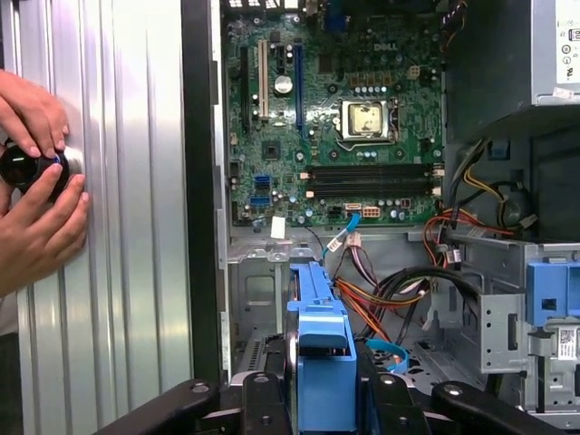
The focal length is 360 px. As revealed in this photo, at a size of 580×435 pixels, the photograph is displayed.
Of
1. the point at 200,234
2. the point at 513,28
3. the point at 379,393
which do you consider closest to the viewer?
the point at 379,393

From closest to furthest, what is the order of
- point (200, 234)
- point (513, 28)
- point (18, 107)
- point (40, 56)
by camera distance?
point (200, 234)
point (513, 28)
point (18, 107)
point (40, 56)

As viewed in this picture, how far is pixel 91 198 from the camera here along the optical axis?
43.3cm

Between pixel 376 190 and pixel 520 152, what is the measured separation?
0.179 metres

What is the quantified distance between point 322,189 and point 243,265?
0.429 ft

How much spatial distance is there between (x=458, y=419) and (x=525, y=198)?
0.397m

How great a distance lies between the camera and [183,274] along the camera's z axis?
0.435 metres

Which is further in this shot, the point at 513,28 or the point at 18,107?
the point at 18,107

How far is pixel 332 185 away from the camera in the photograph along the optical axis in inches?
16.06

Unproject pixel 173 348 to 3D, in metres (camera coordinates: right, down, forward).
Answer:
(-0.143, 0.155, 0.438)

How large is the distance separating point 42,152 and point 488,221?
51.2cm

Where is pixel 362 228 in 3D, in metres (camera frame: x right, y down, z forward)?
(0.086, 0.008, 0.422)

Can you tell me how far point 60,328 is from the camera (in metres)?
0.436

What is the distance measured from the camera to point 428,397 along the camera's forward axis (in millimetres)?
111

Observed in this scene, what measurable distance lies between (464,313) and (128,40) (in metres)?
0.493

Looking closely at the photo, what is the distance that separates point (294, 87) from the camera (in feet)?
1.341

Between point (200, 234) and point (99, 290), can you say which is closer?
point (200, 234)

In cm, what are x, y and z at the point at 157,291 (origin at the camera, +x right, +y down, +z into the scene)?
(-16.2, 8.5, 43.7)

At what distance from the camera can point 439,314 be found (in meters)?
0.374

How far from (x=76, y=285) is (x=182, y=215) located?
0.516 feet

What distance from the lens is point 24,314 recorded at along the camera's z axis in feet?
1.427

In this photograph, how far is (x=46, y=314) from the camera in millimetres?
436

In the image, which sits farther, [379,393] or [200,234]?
[200,234]
